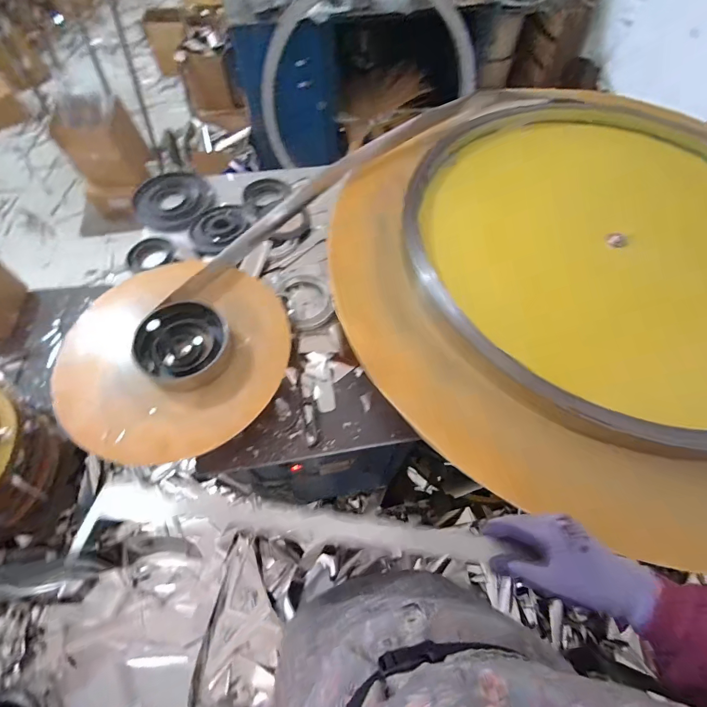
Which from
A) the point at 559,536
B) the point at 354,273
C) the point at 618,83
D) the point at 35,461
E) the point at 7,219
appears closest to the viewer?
the point at 559,536

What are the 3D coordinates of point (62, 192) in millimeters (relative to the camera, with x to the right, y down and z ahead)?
(-1547, -853, 1987)

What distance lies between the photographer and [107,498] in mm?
1264

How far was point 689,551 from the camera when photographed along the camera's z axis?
2.041 ft

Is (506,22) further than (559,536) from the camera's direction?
Yes

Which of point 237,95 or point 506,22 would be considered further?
point 237,95

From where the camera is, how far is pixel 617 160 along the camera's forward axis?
3.324ft

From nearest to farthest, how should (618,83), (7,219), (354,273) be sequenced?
(354,273)
(618,83)
(7,219)

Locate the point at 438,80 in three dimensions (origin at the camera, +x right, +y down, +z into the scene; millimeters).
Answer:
(380, -1218, 1668)

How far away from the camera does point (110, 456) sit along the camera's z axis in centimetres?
56.7

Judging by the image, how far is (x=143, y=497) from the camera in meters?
1.276

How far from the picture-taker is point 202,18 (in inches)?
80.53

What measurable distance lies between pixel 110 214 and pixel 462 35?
1701mm

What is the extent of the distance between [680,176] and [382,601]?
3.812 ft

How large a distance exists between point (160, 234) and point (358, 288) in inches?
19.86

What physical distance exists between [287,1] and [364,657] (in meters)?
1.838

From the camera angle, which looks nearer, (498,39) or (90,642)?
(90,642)

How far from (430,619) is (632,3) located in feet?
6.979

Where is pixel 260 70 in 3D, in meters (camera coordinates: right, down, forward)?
(-0.361, -1.100, 1.451)

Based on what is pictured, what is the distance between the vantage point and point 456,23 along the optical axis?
4.707ft

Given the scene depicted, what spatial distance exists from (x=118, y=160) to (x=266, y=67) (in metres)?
0.784

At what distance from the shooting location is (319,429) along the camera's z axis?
25.75 inches

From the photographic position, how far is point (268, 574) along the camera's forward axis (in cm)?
117.2
